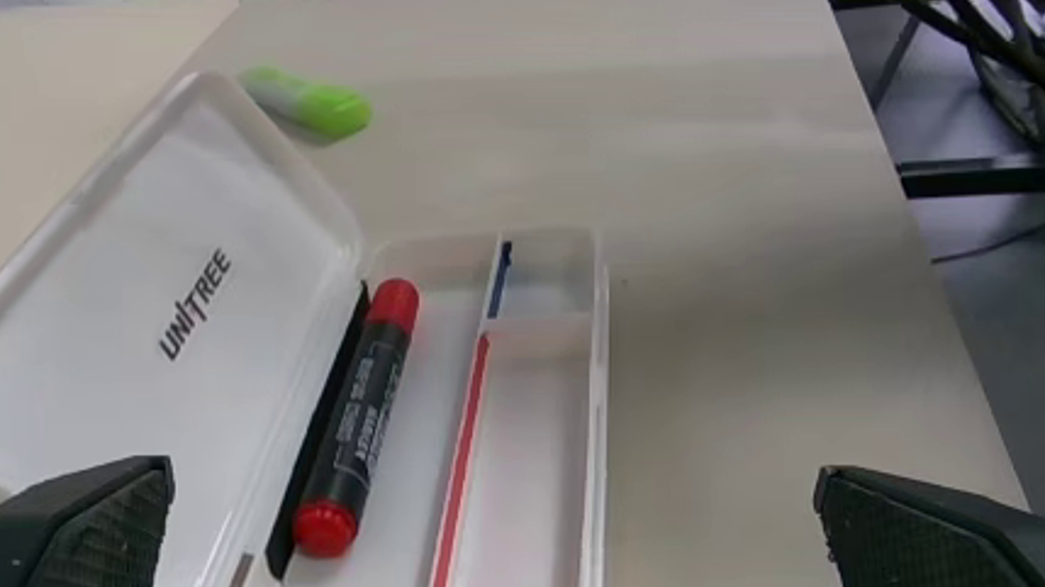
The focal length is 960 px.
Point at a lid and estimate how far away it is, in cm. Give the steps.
Pixel: (171, 315)
Edge pixels: (38, 232), (293, 451)
Span in pixels = sqrt((293 - 38)^2 + (451 - 232)^2) = 336 px
Physical span ≈ 8.8 cm
Depth = focal length * physical span / span in pixels = 960 * 8.8 / 336 = 25.1 cm
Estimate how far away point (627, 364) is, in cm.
29.5
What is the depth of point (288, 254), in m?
0.311
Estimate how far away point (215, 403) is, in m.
0.258
